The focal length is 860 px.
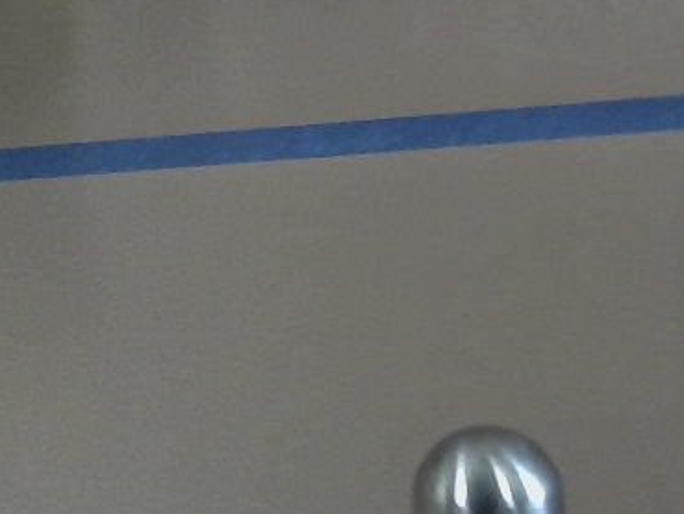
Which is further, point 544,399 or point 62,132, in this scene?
point 62,132

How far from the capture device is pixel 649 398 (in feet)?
0.744

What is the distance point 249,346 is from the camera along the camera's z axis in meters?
0.253

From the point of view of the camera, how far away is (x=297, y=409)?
249mm

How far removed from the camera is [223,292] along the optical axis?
0.255 m

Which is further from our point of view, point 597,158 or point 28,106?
point 28,106

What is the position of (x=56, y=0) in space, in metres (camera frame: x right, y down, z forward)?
(-0.086, -0.077, 0.268)

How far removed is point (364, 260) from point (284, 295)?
2.5 cm

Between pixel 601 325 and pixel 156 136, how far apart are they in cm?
14.0

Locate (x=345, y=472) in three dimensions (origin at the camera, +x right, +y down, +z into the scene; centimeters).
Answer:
(0.1, 6.0, 24.6)

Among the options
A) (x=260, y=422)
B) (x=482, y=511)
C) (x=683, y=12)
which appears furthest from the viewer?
(x=260, y=422)

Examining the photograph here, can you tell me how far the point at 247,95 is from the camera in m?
0.254

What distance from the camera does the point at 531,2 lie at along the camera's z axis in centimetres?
23.4

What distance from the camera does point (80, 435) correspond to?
264 mm

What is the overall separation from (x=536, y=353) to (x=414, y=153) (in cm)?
6.5

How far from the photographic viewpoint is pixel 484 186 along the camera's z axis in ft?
0.779

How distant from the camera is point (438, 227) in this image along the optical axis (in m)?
0.240

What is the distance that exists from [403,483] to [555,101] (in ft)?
0.375

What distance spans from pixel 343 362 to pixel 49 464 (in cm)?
9.4

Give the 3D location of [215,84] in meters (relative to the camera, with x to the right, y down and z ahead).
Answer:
(-0.037, -0.051, 0.256)

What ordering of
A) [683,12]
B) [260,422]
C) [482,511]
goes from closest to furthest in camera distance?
1. [482,511]
2. [683,12]
3. [260,422]

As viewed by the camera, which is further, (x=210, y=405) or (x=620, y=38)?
(x=210, y=405)

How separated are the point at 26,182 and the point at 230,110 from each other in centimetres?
6.7
